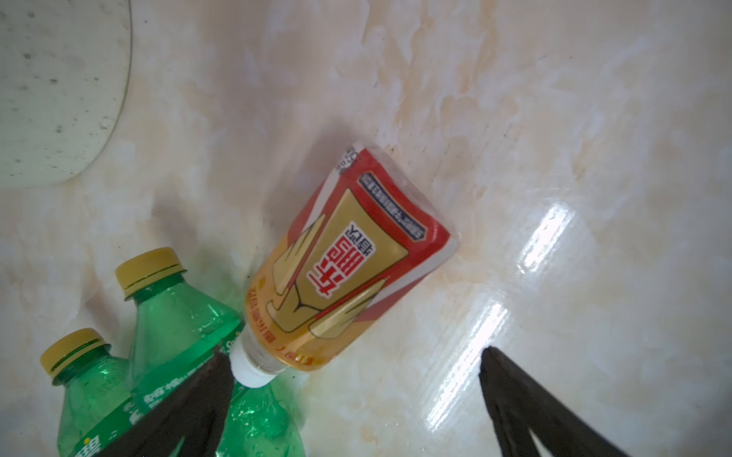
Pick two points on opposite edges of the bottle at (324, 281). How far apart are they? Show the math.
Physical span ≈ 5.5 cm
Edges: (284, 235), (366, 328)
Apparent span = √((366 − 284)² + (328 − 235)²) = 124 px
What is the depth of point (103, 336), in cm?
21.8
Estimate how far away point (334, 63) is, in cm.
14.5
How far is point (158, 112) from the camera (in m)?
0.175
